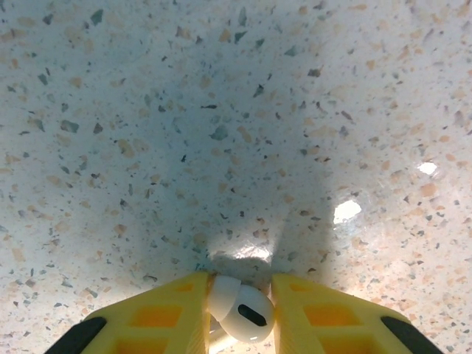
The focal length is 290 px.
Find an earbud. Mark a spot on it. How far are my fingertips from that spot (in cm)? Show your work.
Where the fingertips would meet: pixel (241, 287), depth: about 9.3 cm
Earbud: pixel (243, 311), depth: about 8.2 cm
Ahead = object depth - fingertip depth = 8.2 - 9.3 = -1.1 cm
Right of the fingertips: about 0.1 cm
Down from the fingertips: about 0.3 cm
Total distance = sqrt(ahead^2 + right^2 + down^2) = sqrt((-1.1)^2 + 0.1^2 + 0.3^2) = 1.1 cm
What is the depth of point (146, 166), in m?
0.080
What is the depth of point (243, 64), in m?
0.069
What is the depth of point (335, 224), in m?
0.084
